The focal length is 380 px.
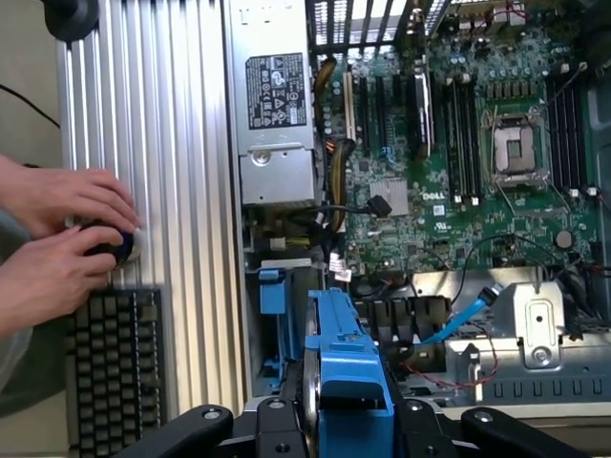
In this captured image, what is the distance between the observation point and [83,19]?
509 millimetres

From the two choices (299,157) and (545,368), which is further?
(545,368)

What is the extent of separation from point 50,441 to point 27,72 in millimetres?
1459

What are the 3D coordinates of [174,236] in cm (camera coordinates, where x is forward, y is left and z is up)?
(50.6, 17.6, -0.4)

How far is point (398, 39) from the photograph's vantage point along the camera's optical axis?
1.515 feet

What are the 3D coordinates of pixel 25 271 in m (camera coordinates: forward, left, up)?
(0.383, 0.288, -0.039)

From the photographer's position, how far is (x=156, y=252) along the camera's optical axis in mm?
507

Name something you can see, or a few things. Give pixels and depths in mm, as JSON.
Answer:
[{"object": "ribbed table", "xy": [180, 144], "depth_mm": 508}]

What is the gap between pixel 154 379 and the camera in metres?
0.476

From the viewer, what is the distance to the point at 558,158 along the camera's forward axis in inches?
17.75

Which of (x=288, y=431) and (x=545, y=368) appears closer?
(x=288, y=431)

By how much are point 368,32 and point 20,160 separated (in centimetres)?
154.8

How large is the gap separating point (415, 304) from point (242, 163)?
226 mm

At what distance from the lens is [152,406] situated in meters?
0.474

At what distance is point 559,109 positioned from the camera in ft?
1.482

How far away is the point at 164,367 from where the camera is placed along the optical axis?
50.0 cm

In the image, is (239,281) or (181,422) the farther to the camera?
(239,281)

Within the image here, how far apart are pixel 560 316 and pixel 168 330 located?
1.514 feet
